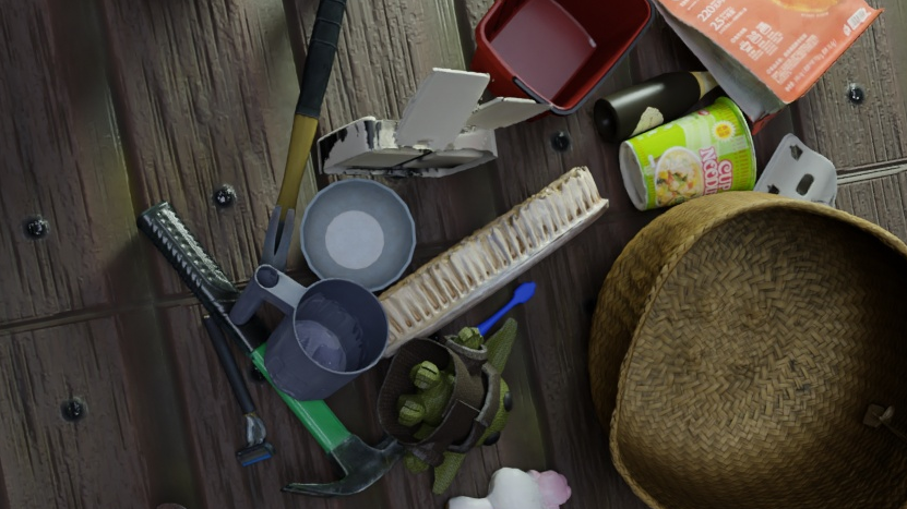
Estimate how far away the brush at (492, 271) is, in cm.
93.5
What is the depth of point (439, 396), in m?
0.86
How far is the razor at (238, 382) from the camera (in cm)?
92.1
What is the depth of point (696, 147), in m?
0.93
